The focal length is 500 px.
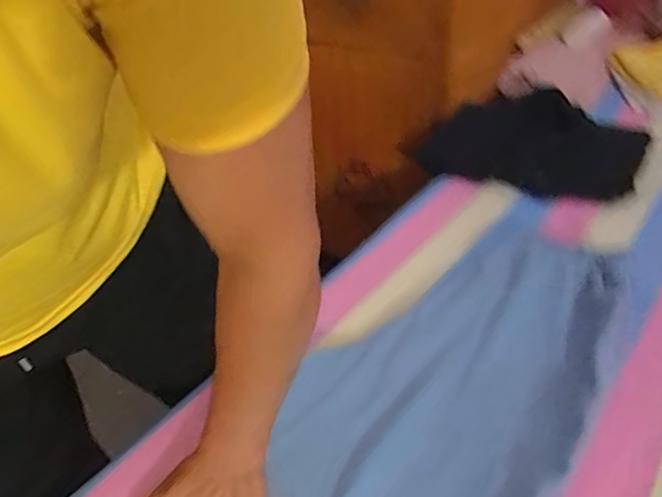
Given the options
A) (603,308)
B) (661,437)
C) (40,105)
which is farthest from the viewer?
(603,308)

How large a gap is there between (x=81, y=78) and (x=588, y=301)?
484 millimetres

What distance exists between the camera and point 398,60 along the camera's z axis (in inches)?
36.85

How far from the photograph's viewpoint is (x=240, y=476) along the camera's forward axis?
0.39 m

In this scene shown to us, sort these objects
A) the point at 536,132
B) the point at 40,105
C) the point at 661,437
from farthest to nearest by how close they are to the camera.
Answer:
the point at 536,132 → the point at 661,437 → the point at 40,105

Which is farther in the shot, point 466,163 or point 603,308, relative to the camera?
point 466,163

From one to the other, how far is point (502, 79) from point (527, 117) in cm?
10.1

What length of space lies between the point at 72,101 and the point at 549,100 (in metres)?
0.84

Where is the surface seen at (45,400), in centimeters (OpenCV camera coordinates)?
(-29.2, 15.7, 51.8)

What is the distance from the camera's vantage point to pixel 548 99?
863 millimetres

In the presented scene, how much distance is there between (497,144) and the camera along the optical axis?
3.273 ft

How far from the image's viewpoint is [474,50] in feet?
2.96

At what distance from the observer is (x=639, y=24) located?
102.6 centimetres

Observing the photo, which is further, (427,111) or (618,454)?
(427,111)

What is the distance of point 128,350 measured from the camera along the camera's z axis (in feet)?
1.75

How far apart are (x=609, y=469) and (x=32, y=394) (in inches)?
22.09

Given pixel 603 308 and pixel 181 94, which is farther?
pixel 603 308

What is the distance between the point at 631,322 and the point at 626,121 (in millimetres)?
618

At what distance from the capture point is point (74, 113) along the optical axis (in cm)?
20.5

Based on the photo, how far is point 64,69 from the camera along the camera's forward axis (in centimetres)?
18.7

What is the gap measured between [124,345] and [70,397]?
7.7 cm

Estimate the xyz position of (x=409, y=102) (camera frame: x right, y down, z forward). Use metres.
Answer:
(0.147, -0.269, 0.951)

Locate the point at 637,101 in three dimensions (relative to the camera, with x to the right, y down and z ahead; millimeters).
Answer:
(558, -265, 909)
